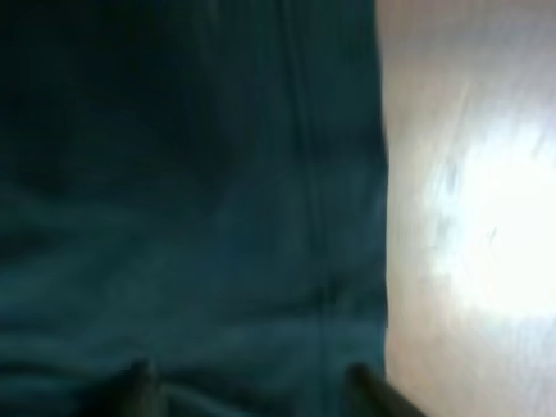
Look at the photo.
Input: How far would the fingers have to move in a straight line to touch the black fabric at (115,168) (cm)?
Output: 8.0 cm
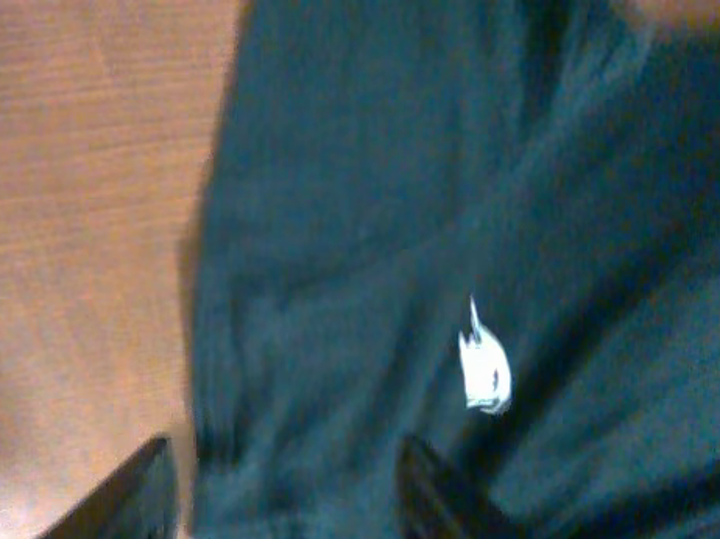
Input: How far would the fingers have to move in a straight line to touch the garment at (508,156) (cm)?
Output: 16.6 cm
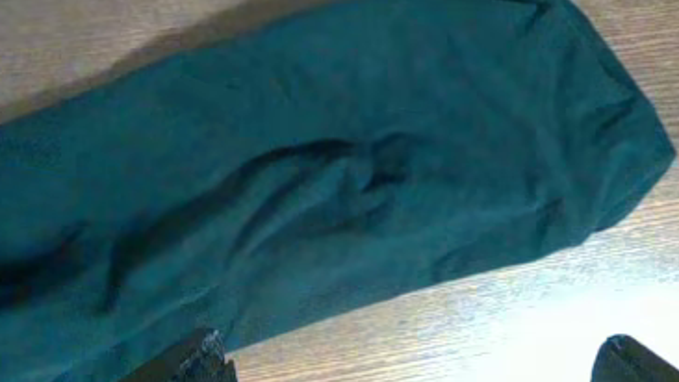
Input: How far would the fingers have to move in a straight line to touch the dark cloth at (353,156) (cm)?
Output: 19.3 cm
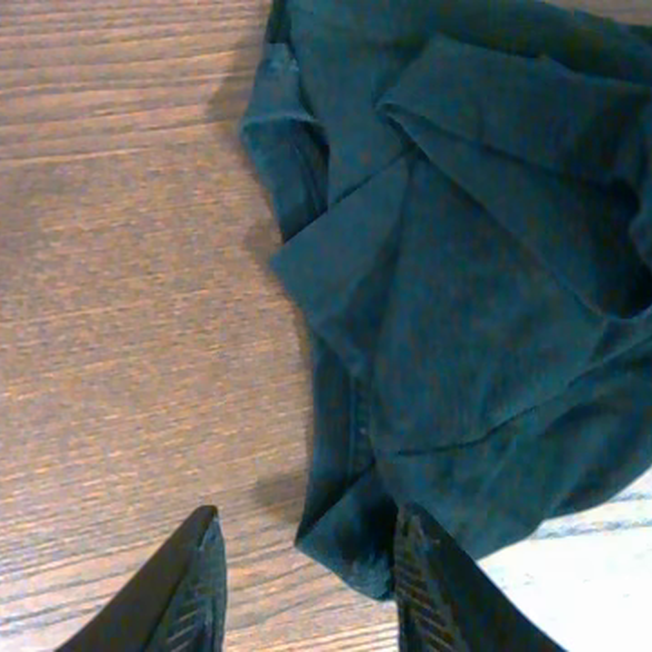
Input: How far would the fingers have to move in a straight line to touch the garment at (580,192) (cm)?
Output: 16.9 cm
